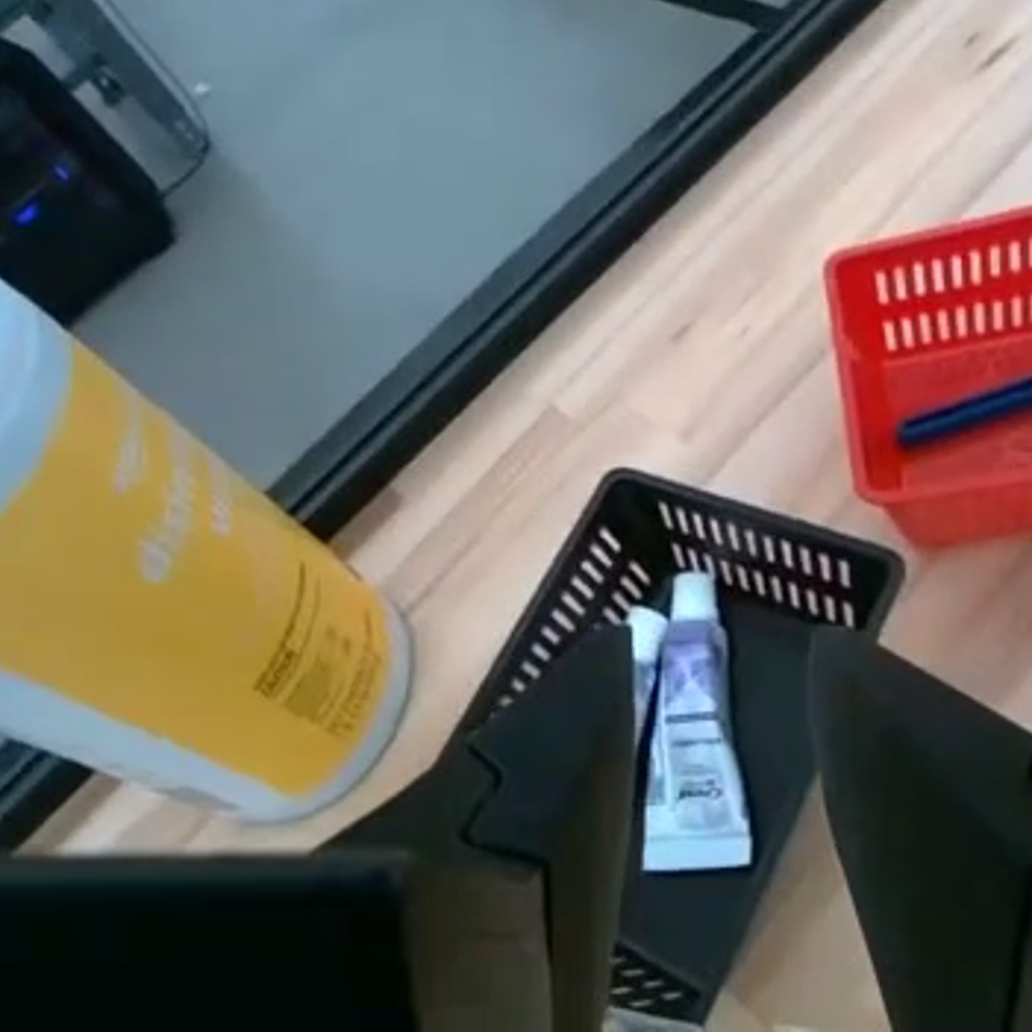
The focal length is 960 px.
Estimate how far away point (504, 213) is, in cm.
190.4
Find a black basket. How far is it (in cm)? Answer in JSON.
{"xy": [774, 698], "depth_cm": 33.6}
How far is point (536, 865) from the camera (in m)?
0.061
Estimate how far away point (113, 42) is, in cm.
224.1
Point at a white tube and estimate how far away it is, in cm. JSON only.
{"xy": [692, 745], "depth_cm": 31.9}
